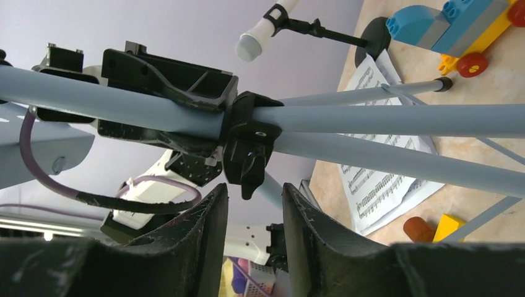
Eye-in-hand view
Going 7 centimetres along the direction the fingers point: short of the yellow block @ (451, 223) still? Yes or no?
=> no
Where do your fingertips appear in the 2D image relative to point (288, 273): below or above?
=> above
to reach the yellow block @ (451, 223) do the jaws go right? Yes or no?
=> yes
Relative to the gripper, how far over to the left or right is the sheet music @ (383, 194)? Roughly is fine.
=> right by 8 inches
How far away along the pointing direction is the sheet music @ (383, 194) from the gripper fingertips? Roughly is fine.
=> approximately 6 inches
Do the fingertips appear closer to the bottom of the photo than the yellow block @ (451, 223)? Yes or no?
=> no
